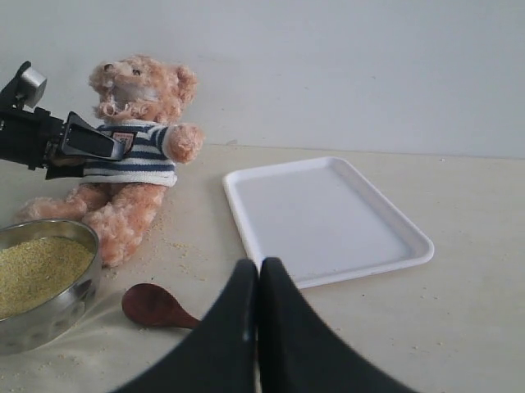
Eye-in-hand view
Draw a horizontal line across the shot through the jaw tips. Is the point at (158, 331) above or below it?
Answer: The point at (158, 331) appears below the jaw tips in the shot.
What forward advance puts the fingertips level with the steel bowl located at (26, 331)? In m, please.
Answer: Only counting the approach direction, the steel bowl located at (26, 331) is forward of the fingertip plane by 0.151 m.
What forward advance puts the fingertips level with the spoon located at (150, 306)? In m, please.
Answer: Only counting the approach direction, the spoon located at (150, 306) is forward of the fingertip plane by 0.210 m.
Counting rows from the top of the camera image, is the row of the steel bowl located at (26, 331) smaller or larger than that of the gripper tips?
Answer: The row number is larger for the steel bowl located at (26, 331).
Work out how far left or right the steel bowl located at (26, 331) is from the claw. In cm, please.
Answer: The lateral move that lines the hand up with the steel bowl located at (26, 331) is 17.6 cm left.
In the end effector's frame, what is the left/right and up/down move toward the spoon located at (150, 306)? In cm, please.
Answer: The alignment correction needed for the spoon located at (150, 306) in the end effector's frame is 9.9 cm left and 16.9 cm down.
